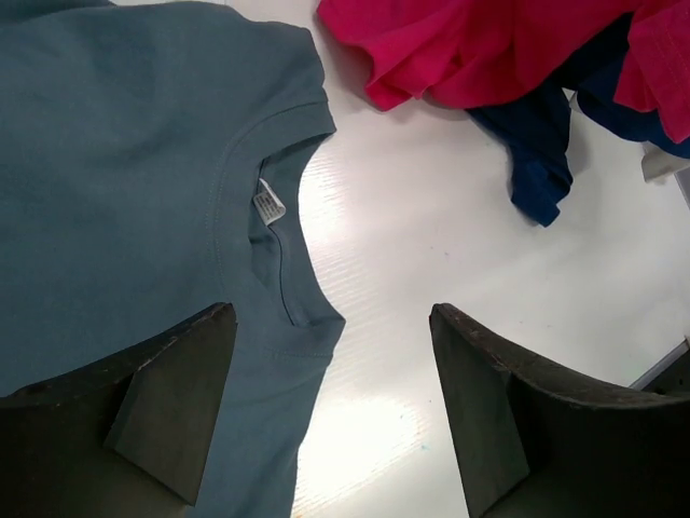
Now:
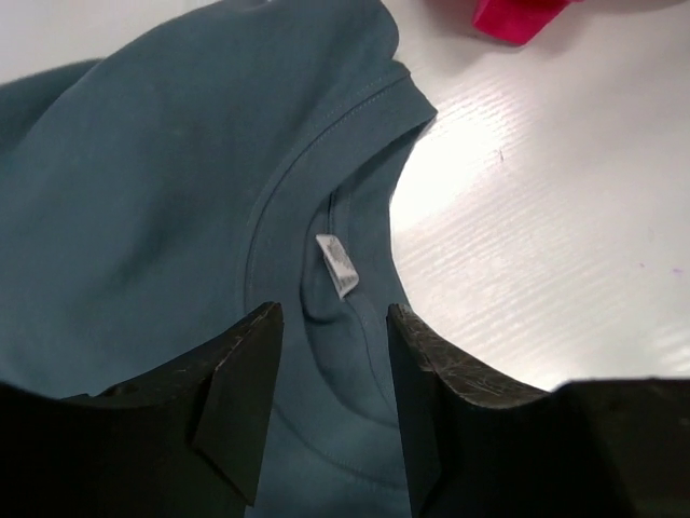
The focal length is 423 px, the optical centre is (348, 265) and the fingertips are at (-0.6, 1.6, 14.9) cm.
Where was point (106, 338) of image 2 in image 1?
[106, 195]
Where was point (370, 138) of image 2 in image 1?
[301, 129]
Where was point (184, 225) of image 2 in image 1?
[183, 136]
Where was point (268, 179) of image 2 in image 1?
[240, 129]
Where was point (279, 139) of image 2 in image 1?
[251, 106]
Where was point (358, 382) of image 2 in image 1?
[271, 283]
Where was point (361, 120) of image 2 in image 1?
[299, 116]
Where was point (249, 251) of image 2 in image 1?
[221, 171]
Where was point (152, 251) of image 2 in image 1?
[155, 146]
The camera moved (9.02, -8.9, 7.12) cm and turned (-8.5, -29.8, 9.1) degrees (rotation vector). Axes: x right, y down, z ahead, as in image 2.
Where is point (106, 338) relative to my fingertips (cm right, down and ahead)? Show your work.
Same point in image 1: (106, 195)
Lens distortion: small
Without the rotation = (106, 195) rotated by (8.5, 29.8, -9.1) degrees = (333, 161)
Disparity in x = 333 - 106 = 227 px
Pixels from centre = 333 - 348 = -15 px
Depth = (focal length × move right - pixels from centre × move ahead) / disparity = (423 × 9.02 - (-15) × 7.12) / 227 = (3815.46 - (-106.8)) / 227 = 3922.26 / 227 = 17.3 cm
Right of the camera = (x - centre x) × depth / focal length = (106 - 348) × 17.3 / 423 = -9.9 cm
Down from the camera = (y - centre y) × depth / focal length = (338 - 265) × 17.3 / 423 = 3.0 cm
Offset = (right, down, depth) - fingertips = (-9.9, 3.0, 17.3) - (-0.6, 1.6, 14.9) = (-9.3, 1.4, 2.4) cm
Would closing now pinch that exact spot? no
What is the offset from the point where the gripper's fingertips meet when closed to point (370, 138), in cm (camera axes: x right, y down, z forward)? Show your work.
Same point in image 1: (301, 129)
Lens distortion: small
Without the rotation = (301, 129) rotated by (8.5, 29.8, -9.1) degrees = (504, 33)
Disparity in x = 504 - 370 = 134 px
Pixels from centre = 504 - 348 = 156 px
Depth = (focal length × move right - pixels from centre × move ahead) / disparity = (423 × 9.02 - 156 × 7.12) / 134 = (3815.46 - 1110.72) / 134 = 2704.74 / 134 = 20.2 cm
Right of the camera = (x - centre x) × depth / focal length = (370 - 348) × 20.2 / 423 = 1.1 cm
Down from the camera = (y - centre y) × depth / focal length = (138 - 265) × 20.2 / 423 = -6.1 cm
Offset = (right, down, depth) - fingertips = (1.1, -6.1, 20.2) - (-0.6, 1.6, 14.9) = (1.7, -7.7, 5.3) cm
Would closing now pinch that exact spot? no
